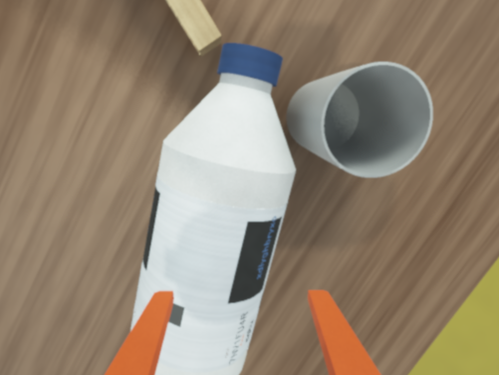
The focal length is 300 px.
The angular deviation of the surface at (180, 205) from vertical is 58°.
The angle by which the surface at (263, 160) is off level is 39°.
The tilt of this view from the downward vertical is 17°.
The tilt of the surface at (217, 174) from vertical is 80°.
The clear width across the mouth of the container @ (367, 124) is 4.5 cm.
